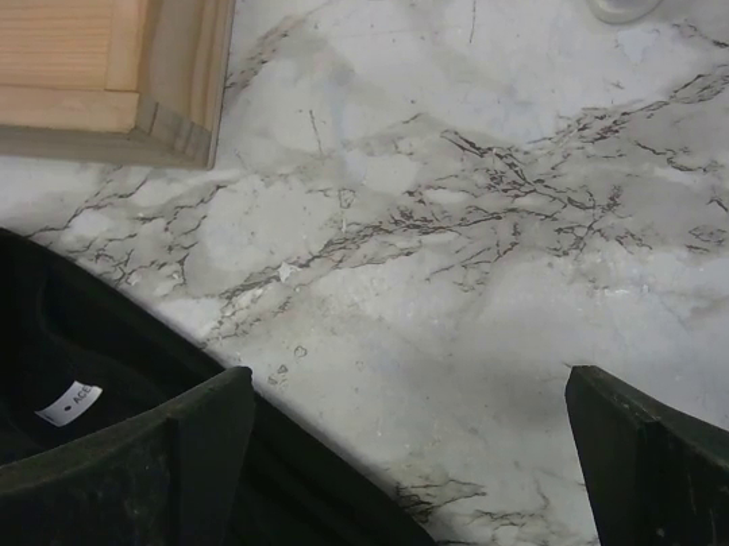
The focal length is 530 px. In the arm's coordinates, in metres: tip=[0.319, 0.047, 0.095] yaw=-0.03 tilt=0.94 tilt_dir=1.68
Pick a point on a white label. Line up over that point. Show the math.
White label: pixel (78, 397)
Going straight down, the gripper lands at: (451, 362)
Gap right in the image: about -0.168 m
Gap up in the image: about -0.015 m
Image right, in the arm's axes = (cos(yaw), sin(yaw)) = (cos(-0.03), sin(-0.03)) = (1.000, -0.030)
Image up, in the arm's axes = (-sin(yaw), cos(yaw)) = (0.030, 1.000)
Move = gap right * image right + gap up * image up = -0.168 * (1.000, -0.030) + (-0.015) * (0.030, 1.000) = (-0.168, -0.010) m
Goal = tip + move = (0.319, 0.047) + (-0.168, -0.010) = (0.151, 0.037) m
Length of the move = sqrt((-0.168)^2 + (-0.010)^2) = 0.168 m
Already lined up (within 0.02 m)? 0.168 >= 0.02, so no
